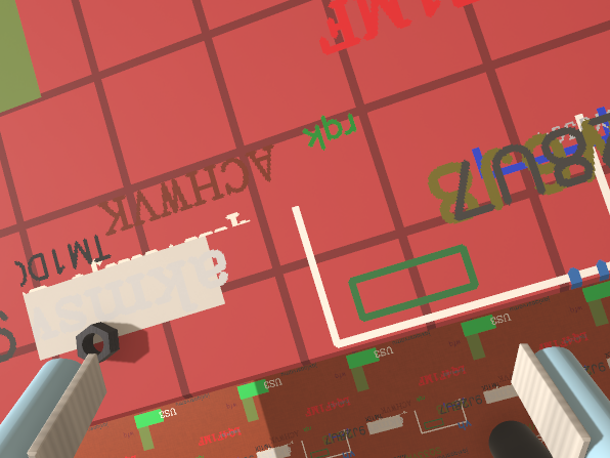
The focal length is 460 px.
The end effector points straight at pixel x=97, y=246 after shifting 3.2 inches left and 0.0 inches up.
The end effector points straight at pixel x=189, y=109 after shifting 1.7 inches left and 1.9 inches up.
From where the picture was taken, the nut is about 6.7 inches away.
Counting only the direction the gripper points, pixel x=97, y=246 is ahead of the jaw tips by 2.6 inches.
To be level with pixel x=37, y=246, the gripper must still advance 2.8 inches.
